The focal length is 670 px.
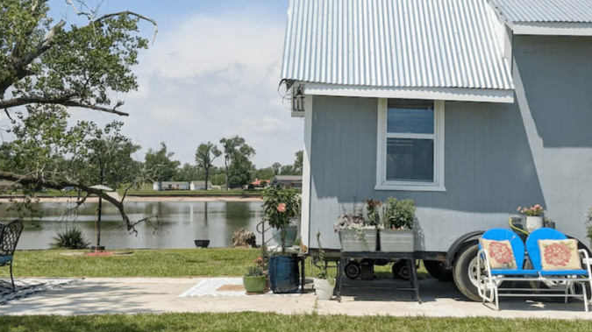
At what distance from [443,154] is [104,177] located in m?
14.5

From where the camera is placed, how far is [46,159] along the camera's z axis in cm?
1854

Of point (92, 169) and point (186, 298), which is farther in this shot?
point (92, 169)

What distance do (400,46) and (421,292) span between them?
330cm

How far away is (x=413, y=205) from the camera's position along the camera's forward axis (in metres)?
8.25

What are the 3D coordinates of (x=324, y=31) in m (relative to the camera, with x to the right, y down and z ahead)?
(0.39, -1.87, 9.30)

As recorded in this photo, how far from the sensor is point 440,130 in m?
8.50

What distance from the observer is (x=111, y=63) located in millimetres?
19333

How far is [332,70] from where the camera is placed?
839 cm

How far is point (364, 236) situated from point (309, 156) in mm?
1216

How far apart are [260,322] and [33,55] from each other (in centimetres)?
1545

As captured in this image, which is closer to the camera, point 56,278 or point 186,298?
point 186,298

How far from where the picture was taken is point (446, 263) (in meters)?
8.23

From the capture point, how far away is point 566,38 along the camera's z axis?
861cm

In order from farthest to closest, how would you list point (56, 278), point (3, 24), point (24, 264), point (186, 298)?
point (3, 24)
point (24, 264)
point (56, 278)
point (186, 298)

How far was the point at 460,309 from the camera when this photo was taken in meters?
7.60

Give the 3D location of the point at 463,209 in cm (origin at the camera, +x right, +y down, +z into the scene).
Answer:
(207, 54, 839)

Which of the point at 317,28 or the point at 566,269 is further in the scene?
the point at 317,28

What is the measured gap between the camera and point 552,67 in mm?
8584

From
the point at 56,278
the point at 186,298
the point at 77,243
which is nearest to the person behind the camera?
the point at 186,298

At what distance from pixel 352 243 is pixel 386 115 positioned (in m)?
1.69

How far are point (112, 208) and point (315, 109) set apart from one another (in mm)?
45236

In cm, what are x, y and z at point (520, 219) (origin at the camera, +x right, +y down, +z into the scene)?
(274, 65, 833)
